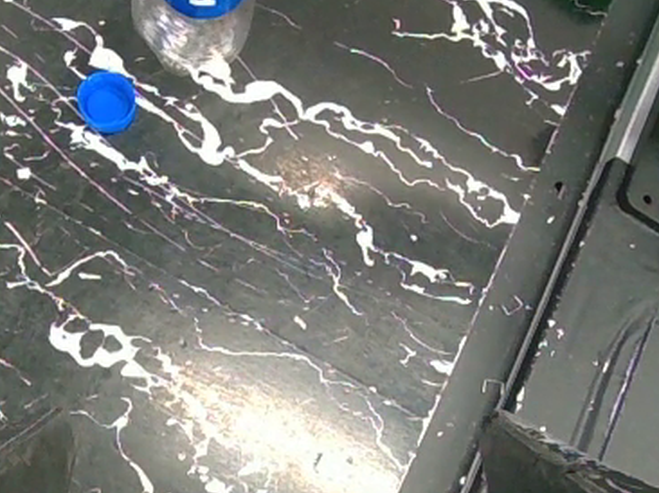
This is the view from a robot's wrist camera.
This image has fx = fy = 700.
Query: Suppose the bottle at pixel (193, 4) and a cup placed at the exact middle of the image trade positions. Which way does the bottle at pixel (193, 4) travel, right or left?
Result: Right
Query: Sharing only one half of the picture, left or right, which half would mostly leave out the bottle at pixel (193, 4)?
Result: Right
Query: Is there more horizontal room between the blue cap at pixel (105, 96) and the right edge of the photo than between it and the left edge?
Result: Yes
